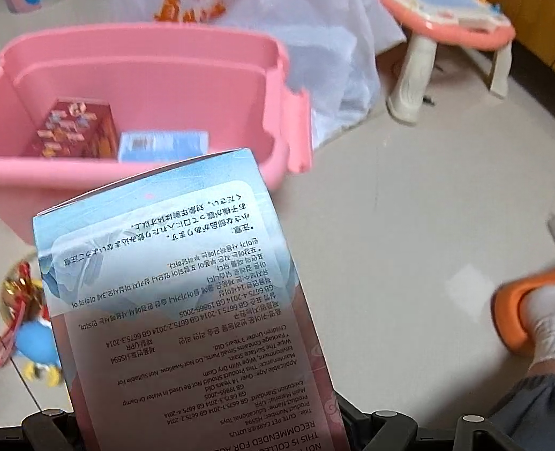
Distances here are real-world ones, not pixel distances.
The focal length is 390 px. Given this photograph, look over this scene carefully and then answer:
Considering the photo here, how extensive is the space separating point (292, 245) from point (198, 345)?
0.320 meters

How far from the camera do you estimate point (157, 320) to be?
0.299 feet

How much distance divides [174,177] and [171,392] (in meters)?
0.056

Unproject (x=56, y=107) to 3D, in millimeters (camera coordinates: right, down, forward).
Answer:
(-217, -130, 354)

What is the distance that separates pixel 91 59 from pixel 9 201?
0.167 meters

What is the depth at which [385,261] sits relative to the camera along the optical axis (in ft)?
1.374

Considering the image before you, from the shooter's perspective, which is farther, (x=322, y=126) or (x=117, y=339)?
(x=322, y=126)

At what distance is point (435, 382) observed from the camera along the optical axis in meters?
0.355

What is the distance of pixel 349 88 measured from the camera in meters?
0.483

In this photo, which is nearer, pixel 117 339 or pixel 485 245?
pixel 117 339

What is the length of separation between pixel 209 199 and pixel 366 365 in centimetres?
30.2

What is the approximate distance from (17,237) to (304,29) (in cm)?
40.1

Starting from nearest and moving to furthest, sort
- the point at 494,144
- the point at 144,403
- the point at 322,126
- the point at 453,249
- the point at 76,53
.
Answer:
the point at 144,403
the point at 76,53
the point at 453,249
the point at 322,126
the point at 494,144

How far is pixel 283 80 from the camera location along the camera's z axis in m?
0.320

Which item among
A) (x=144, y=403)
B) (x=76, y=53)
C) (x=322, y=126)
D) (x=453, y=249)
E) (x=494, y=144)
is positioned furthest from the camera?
(x=494, y=144)

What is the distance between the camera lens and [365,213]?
448mm

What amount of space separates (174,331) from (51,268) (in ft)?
0.122

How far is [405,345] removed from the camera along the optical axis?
37.1 centimetres

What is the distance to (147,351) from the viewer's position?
0.290 feet

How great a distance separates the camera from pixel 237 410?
0.087 meters

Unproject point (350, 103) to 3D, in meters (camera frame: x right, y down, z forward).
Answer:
(0.096, -0.158, 0.494)

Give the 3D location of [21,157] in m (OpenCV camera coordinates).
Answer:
(-0.230, -0.073, 0.313)
